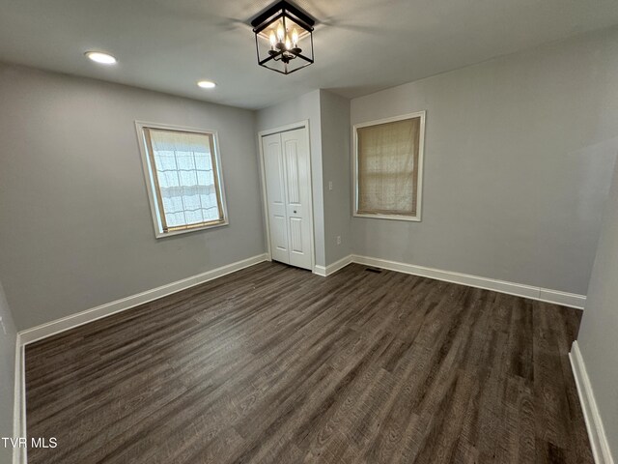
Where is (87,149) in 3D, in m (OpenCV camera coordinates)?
(-2.22, -0.83, 2.42)

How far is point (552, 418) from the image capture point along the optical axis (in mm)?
1350

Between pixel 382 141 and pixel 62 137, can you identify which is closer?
pixel 62 137

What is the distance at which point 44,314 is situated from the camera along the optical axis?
2299 millimetres

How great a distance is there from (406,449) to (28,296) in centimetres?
326

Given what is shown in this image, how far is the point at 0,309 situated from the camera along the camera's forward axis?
5.60 feet

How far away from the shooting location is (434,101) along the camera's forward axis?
9.33 ft

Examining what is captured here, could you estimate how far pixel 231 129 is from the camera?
3.56 metres

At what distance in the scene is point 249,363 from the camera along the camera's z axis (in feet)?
6.14

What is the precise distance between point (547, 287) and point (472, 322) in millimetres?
1006

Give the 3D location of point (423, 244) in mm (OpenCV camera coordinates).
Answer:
(1527, 161, 3223)

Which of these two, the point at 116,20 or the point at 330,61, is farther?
the point at 330,61

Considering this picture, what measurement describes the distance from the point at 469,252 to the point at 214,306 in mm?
3063

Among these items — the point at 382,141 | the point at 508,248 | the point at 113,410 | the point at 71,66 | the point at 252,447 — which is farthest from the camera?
the point at 382,141

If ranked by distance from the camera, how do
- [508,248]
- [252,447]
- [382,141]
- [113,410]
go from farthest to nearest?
[382,141], [508,248], [113,410], [252,447]

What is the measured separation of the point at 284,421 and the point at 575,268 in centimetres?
296

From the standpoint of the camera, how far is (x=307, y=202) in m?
3.47

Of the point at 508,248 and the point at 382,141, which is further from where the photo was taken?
the point at 382,141

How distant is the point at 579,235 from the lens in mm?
2273

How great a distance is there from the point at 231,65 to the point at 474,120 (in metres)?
2.59

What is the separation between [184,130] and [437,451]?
3.76m

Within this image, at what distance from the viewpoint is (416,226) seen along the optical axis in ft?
10.6

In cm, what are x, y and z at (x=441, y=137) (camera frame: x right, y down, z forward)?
(158, -112, 287)
